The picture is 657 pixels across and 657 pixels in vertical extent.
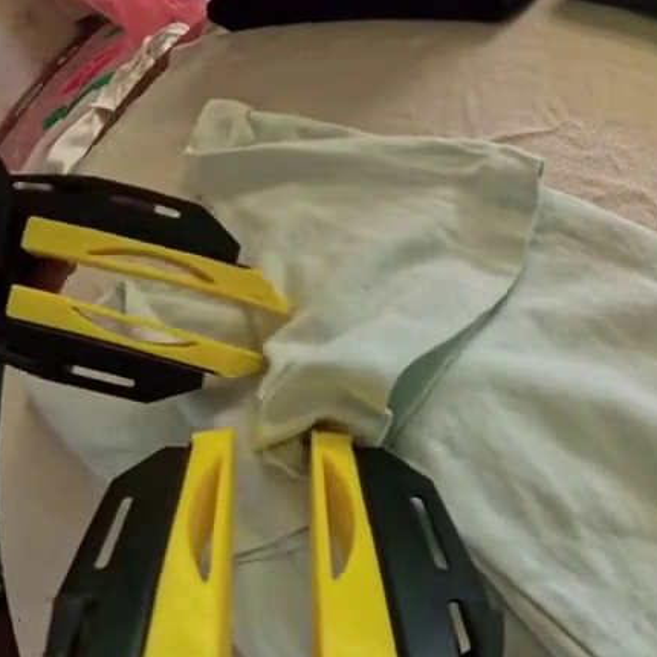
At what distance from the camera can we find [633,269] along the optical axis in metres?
0.175

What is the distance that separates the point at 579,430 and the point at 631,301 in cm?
6.5

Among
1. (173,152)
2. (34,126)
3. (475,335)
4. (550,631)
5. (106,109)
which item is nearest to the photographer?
(550,631)

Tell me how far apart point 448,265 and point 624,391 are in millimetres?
94

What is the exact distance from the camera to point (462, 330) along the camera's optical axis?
17.7 centimetres

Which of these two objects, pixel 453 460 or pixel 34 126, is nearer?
pixel 453 460

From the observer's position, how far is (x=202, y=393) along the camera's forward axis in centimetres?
21.1

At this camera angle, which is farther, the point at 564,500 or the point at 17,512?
the point at 17,512

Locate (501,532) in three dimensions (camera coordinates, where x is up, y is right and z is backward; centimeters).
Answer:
(-7.1, 6.7, -14.0)

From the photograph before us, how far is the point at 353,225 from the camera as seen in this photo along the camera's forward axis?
226 millimetres

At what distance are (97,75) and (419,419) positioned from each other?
1.316 m

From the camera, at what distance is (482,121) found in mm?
249

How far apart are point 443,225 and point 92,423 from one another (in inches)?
9.32

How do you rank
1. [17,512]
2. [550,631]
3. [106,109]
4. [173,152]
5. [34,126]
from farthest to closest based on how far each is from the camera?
1. [34,126]
2. [106,109]
3. [173,152]
4. [17,512]
5. [550,631]

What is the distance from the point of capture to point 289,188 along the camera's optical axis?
25.8 centimetres

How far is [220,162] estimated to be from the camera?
27.6 cm

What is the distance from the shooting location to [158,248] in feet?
0.511

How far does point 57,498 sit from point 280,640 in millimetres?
193

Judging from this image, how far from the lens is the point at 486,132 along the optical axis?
0.799 ft

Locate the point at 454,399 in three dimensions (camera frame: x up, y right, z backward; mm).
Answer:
(-26, 51, -167)

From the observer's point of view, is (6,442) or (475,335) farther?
(6,442)

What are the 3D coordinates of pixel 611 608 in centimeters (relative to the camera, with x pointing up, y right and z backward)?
(-9.1, 10.8, -11.4)
